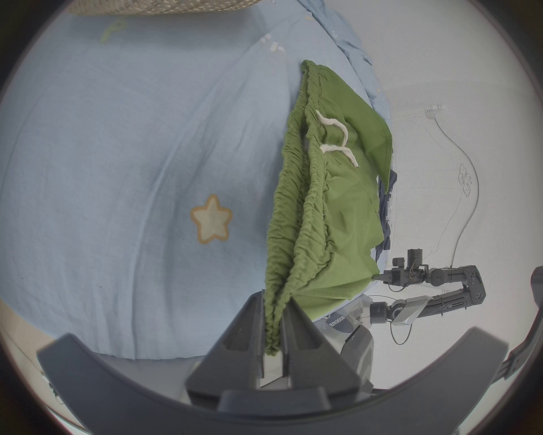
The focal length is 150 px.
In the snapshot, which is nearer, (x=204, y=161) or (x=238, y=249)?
(x=204, y=161)

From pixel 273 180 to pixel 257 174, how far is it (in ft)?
0.07

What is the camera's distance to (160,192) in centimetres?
8.5

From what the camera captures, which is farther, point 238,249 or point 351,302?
point 351,302

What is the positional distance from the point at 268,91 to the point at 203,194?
14.3 centimetres

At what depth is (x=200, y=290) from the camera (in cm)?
10.5

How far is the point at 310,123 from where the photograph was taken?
0.14 meters

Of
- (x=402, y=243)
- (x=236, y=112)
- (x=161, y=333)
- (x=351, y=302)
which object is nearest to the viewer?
(x=161, y=333)

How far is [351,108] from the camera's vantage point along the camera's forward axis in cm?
21.9

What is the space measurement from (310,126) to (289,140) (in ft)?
0.12

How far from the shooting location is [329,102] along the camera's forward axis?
0.19 m

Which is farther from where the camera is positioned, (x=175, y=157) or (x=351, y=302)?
(x=351, y=302)

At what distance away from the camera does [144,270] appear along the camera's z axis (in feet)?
0.26

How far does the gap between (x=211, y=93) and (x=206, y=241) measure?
0.418 feet

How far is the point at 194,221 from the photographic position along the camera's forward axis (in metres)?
0.10

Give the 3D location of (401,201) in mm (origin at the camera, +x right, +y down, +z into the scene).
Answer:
(870, -107, 780)

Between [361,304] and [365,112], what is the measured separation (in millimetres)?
582

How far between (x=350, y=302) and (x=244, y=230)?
1.513 ft

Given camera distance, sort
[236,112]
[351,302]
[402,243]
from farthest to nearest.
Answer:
[402,243], [351,302], [236,112]

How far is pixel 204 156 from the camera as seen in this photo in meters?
0.10

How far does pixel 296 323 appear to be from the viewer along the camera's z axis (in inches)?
2.42

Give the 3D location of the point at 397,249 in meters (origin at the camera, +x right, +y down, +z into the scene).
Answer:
(0.797, 0.202, 0.744)

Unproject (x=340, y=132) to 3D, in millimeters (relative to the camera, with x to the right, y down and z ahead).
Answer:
(106, -130, 194)
